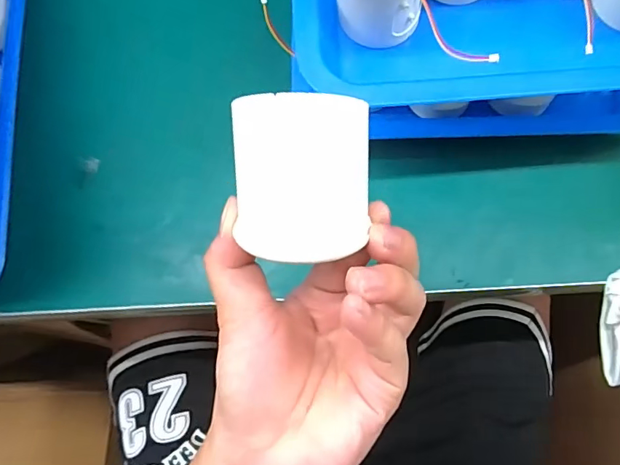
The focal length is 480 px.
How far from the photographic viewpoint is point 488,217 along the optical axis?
0.330 metres

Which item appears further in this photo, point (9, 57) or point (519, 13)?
point (9, 57)

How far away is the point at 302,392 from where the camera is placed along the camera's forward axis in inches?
8.58

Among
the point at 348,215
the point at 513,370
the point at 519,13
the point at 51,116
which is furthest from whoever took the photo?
the point at 513,370

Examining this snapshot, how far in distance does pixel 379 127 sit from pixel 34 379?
2.104 feet

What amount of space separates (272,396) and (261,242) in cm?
6.8

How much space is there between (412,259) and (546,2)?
0.208 m

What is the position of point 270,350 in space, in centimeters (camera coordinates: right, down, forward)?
(-1.5, 5.0, 20.7)

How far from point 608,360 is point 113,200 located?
34.9 centimetres

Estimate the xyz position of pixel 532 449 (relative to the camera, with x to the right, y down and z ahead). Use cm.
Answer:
(22.7, 22.1, 45.5)

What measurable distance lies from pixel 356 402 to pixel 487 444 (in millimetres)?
333

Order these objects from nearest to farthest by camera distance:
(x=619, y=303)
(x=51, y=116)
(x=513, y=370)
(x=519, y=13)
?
1. (x=619, y=303)
2. (x=519, y=13)
3. (x=51, y=116)
4. (x=513, y=370)

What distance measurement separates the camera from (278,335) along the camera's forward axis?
21.0 centimetres

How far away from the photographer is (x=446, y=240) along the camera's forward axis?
323mm

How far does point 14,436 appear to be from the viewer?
70.7cm

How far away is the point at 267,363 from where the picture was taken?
0.680ft

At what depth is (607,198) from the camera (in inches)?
12.46

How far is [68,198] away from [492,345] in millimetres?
420

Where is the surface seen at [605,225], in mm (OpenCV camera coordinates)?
(210, -4, 312)

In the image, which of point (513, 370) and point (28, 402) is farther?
point (28, 402)

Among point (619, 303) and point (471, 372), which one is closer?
point (619, 303)

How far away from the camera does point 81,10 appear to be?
1.323 ft

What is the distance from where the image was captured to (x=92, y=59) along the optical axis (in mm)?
384
